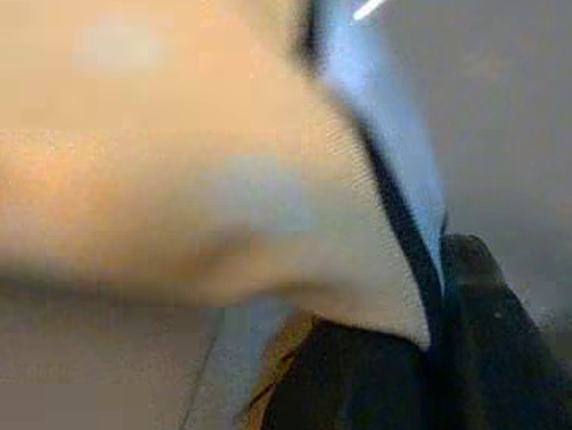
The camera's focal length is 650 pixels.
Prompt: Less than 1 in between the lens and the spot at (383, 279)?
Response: No.

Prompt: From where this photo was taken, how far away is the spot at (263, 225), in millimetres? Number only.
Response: 69

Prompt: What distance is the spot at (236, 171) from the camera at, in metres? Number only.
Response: 0.068

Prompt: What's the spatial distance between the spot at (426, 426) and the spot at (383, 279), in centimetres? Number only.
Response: 1.5

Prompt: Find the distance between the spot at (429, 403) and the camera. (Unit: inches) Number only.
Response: 2.6

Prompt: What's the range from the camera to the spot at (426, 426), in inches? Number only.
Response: 2.5

